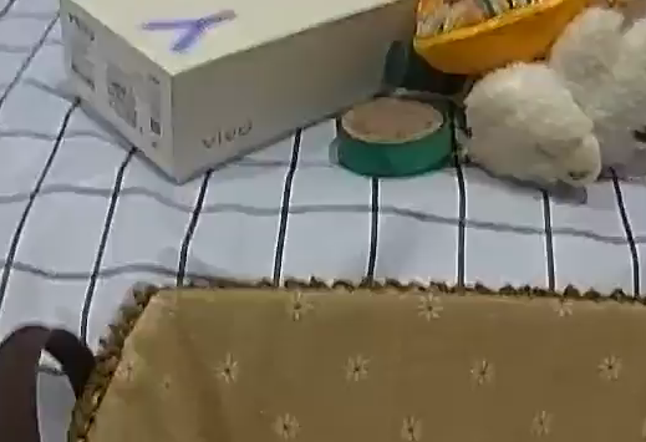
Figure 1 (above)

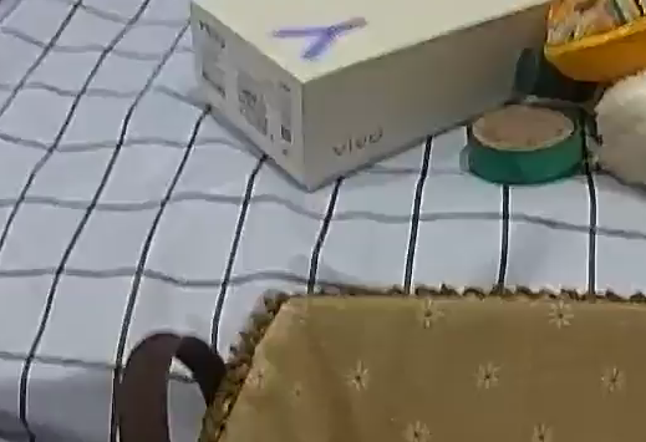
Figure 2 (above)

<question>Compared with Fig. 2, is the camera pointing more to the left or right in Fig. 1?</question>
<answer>right</answer>
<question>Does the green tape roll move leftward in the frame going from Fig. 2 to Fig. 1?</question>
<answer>yes</answer>
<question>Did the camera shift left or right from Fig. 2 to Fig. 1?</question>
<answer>right</answer>
